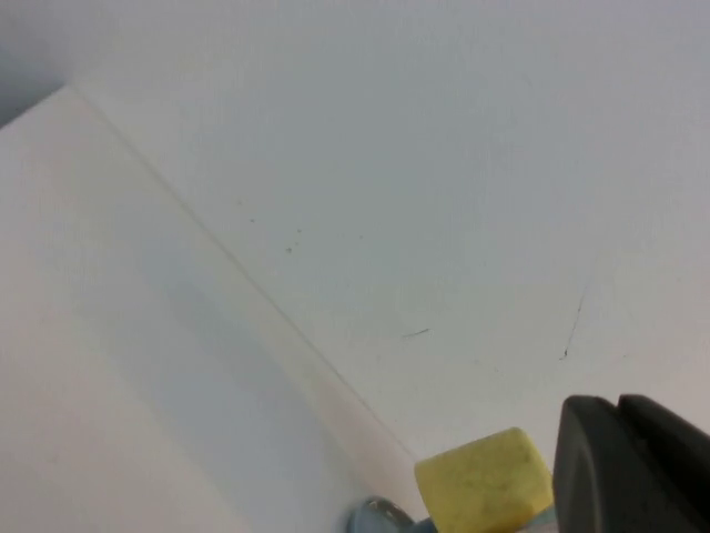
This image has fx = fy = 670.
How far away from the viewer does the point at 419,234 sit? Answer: Looking through the camera, the point at 419,234 is about 0.620 m away.
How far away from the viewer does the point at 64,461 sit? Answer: Looking through the camera, the point at 64,461 is about 0.317 m away.
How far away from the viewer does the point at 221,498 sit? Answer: Looking through the camera, the point at 221,498 is about 0.387 m away.
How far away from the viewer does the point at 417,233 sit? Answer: Looking through the camera, the point at 417,233 is about 0.620 m away.
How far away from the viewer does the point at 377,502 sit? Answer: Looking through the camera, the point at 377,502 is about 0.528 m away.
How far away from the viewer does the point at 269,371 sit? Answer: Looking through the camera, the point at 269,371 is about 0.545 m away.
